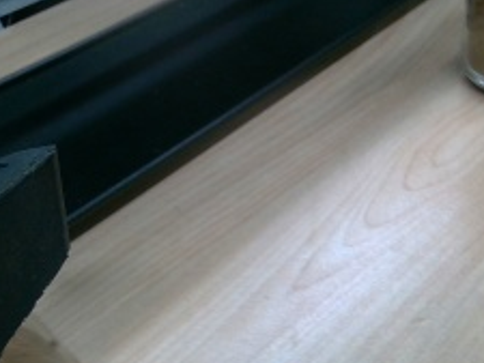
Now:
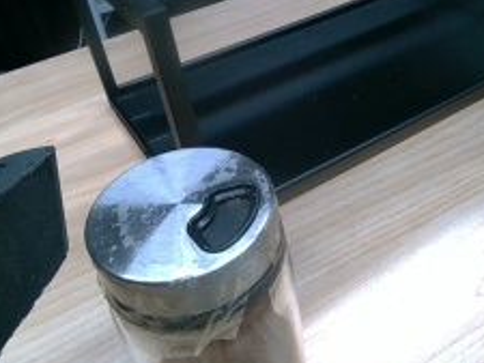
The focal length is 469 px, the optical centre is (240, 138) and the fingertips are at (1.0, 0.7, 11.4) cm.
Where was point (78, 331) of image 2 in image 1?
out of view
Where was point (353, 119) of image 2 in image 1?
[193, 110]
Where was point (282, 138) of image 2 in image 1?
[112, 143]
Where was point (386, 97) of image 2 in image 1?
[230, 81]
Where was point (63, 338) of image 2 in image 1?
out of view
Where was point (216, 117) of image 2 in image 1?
[51, 125]
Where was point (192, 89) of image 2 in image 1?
[31, 97]
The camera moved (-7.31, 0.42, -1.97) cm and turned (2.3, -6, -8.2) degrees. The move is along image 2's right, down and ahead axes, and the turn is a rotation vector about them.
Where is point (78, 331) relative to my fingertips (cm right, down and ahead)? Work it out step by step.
In image 1: out of view, so can't triangulate
Estimated depth: about 21.1 cm
Right of the camera = (x - centre x) * depth / focal length = (78 - 240) * 21.1 / 469 = -7.3 cm
Down from the camera = (y - centre y) * depth / focal length = (331 - 138) * 21.1 / 469 = 8.7 cm
From the fingertips = (right, down, depth) - fingertips = (-7.3, 8.7, 21.1) - (1.0, 0.7, 11.4) = (-8.3, 8.0, 9.7) cm
Would the fingertips close on that exact spot? no
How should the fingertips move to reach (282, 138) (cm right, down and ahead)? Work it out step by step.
In image 1: (112, 143)
Lens distortion: small
Corrected for the turn = (112, 143) rotated by (-2.3, 6, 8.2) degrees = (163, 147)
Parallax in x = 163 - 282 = -119 px
Pixels from centre = 163 - 240 = -77 px
Depth = (focal length * move right - pixels from centre * move ahead) / parallax = (469 * (-7.31) - (-77) * (-1.97)) / (-119) = (-3428.39 - 151.69) / (-119) = -3580.08 / (-119) = 30.1 cm
Right of the camera = (x - centre x) * depth / focal length = (282 - 240) * 30.1 / 469 = 2.7 cm
Down from the camera = (y - centre y) * depth / focal length = (138 - 138) * 30.1 / 469 = 0.0 cm
From the fingertips = (right, down, depth) - fingertips = (2.7, 0.0, 30.1) - (1.0, 0.7, 11.4) = (1.7, -0.7, 18.7) cm
Would the fingertips close on that exact spot? no
